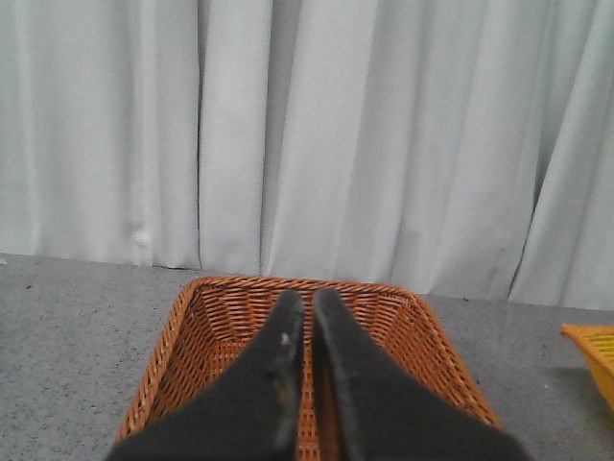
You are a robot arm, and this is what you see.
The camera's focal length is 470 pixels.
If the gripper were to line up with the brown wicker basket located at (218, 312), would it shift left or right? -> Left.
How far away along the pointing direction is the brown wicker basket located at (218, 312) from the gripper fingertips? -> Around 316 millimetres.
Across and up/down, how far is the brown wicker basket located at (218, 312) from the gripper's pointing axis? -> Left by 85 millimetres and down by 191 millimetres.
